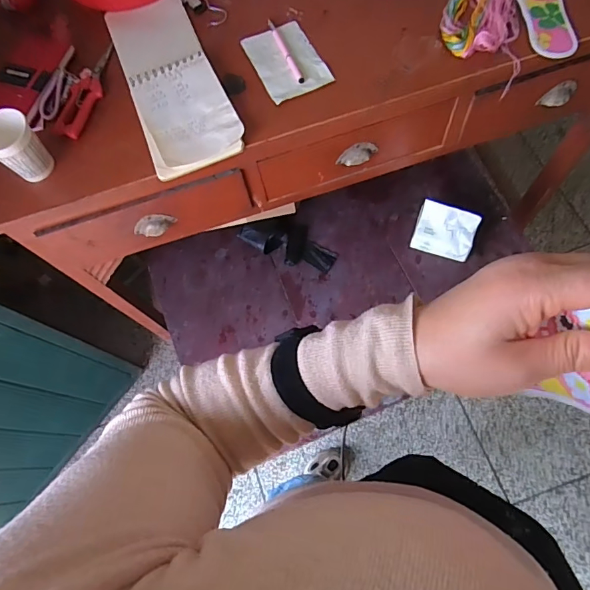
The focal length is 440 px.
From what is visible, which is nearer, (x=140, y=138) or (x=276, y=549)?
(x=276, y=549)

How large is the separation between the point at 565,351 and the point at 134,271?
3.869 feet

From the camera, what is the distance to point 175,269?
1.007 meters

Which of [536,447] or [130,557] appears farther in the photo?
[536,447]

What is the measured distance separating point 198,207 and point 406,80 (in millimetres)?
422

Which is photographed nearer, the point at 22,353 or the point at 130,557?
the point at 130,557

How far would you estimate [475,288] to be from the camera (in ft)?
0.793

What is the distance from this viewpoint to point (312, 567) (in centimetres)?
18.0

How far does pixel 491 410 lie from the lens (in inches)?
49.67

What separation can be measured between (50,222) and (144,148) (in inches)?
7.84

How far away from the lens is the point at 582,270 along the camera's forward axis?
21.8 cm

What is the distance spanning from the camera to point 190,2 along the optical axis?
30.29 inches

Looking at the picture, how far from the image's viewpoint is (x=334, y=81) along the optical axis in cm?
69.4

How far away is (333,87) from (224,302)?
0.495m

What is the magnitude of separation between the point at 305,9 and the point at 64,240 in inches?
22.40

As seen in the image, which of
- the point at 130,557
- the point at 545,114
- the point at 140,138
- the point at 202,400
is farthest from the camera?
the point at 545,114

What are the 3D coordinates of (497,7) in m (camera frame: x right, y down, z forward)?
(0.319, -0.452, 0.698)

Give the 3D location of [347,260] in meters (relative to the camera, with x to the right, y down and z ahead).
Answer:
(0.117, -0.076, 0.979)

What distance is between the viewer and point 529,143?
1.594 m

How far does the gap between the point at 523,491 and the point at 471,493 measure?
34.56 inches

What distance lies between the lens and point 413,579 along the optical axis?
18.0cm

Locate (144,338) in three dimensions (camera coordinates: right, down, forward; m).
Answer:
(-0.505, 0.147, 1.494)

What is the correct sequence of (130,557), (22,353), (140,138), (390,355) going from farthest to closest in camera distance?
(22,353) → (140,138) → (390,355) → (130,557)
